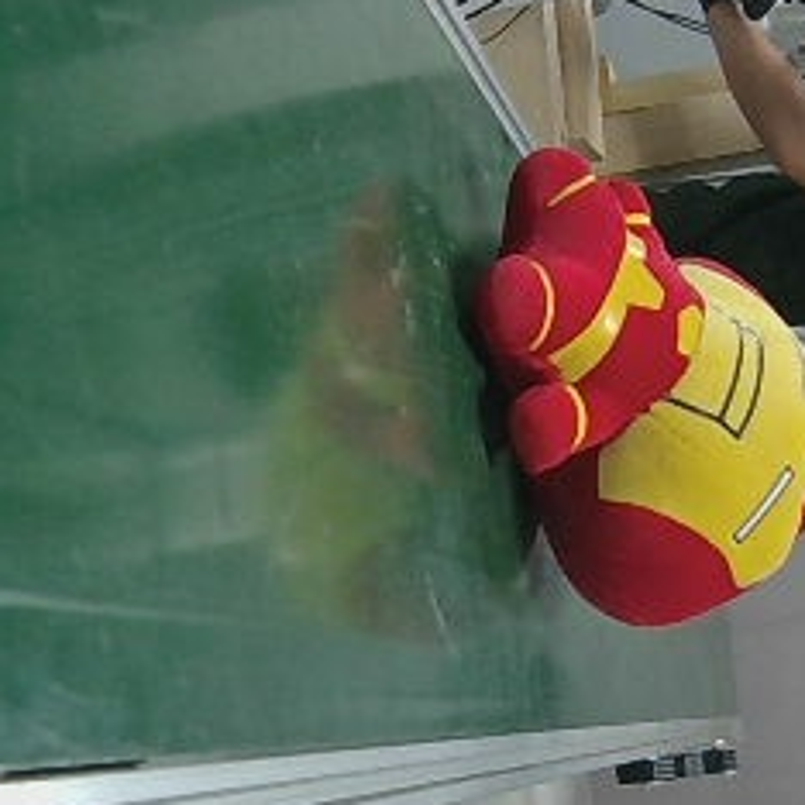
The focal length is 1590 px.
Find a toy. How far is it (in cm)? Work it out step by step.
Pixel: (675, 452)
Opposite edges: (564, 149), (737, 594)
Span in the image = √((737 - 564)² + (594 - 149)²) = 477 px
Physical span ≈ 18.9 cm
Depth = focal length · physical span / span in the image = 1590 · 18.9 / 477 = 63.0 cm
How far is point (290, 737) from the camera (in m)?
0.33
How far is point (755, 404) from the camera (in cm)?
61.2
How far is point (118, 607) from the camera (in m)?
0.26
